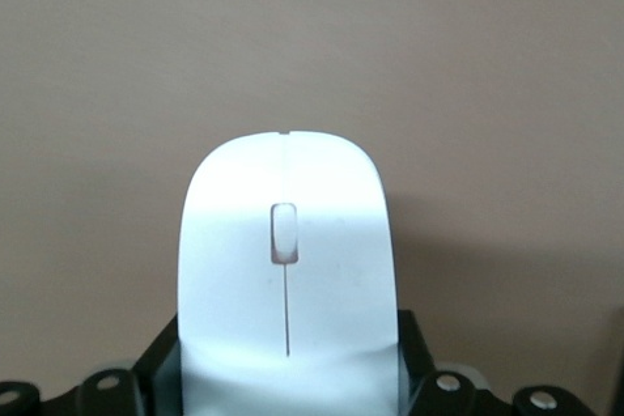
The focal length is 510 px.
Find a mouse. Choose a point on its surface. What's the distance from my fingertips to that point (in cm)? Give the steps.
Where the fingertips would meet: pixel (295, 333), depth ≈ 16.4 cm
Mouse: pixel (289, 331), depth ≈ 13.9 cm
Ahead = object depth - fingertip depth = 13.9 - 16.4 = -2.5 cm
Right of the fingertips ≈ 0.0 cm
Down from the fingertips ≈ -1.0 cm
Straight-line distance = sqrt(ahead^2 + right^2 + down^2) = sqrt((-2.5)^2 + 0.0^2 + (-1.0)^2) = 2.7 cm
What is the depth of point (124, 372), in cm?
11.7
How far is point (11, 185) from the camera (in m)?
0.268
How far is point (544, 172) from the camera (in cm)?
25.8
